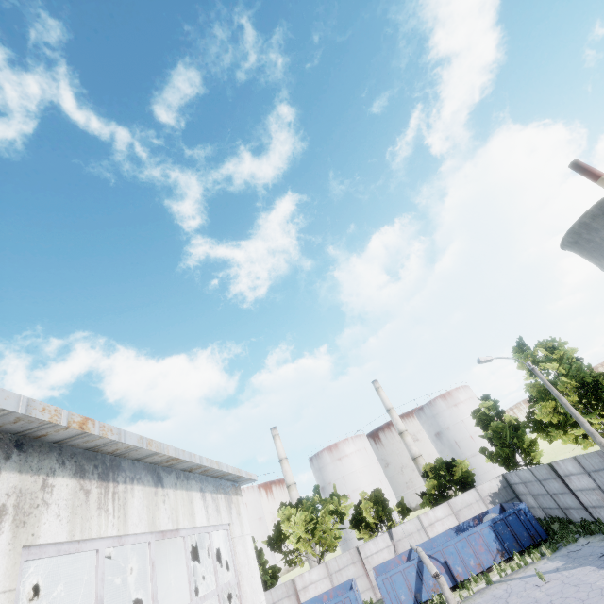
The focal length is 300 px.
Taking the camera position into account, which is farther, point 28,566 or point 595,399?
point 595,399

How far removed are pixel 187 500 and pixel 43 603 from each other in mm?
6563

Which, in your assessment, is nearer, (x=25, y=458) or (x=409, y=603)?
(x=25, y=458)

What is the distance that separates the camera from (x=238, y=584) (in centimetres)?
662

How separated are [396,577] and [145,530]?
23438mm

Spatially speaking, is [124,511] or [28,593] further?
[28,593]

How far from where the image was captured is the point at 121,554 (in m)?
8.34

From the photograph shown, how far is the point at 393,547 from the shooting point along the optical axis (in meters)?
26.3

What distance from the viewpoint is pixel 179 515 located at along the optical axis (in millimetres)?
5398

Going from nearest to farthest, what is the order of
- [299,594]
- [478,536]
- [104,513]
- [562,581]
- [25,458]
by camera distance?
1. [25,458]
2. [104,513]
3. [562,581]
4. [478,536]
5. [299,594]

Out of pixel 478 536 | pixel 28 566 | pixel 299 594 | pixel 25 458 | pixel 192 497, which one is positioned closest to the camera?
pixel 25 458

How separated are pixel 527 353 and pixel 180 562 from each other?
2480 centimetres

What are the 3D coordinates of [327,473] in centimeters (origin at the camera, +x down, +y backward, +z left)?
(3245, -5722, -474)

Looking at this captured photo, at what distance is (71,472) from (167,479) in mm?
2243

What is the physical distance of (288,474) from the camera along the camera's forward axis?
192 feet

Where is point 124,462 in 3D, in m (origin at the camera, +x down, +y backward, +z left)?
(2.42, -4.55, 2.68)

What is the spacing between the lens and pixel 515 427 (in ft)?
96.7

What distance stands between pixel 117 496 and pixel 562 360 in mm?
24688

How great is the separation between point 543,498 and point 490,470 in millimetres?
35567

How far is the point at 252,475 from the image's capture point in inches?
362

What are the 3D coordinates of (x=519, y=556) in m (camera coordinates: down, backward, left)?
(16.34, -19.41, -13.98)

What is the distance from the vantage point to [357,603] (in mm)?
19812

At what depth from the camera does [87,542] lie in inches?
138
